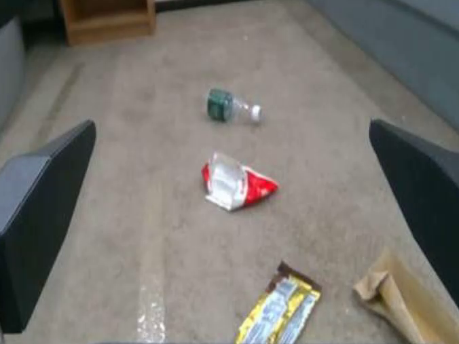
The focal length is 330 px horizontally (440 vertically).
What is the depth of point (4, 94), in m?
1.04
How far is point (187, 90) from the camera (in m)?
1.09
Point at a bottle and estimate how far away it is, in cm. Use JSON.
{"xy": [225, 106], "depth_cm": 90.3}
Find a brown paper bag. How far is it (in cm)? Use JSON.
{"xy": [390, 290], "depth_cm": 46.0}
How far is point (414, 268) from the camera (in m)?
0.54
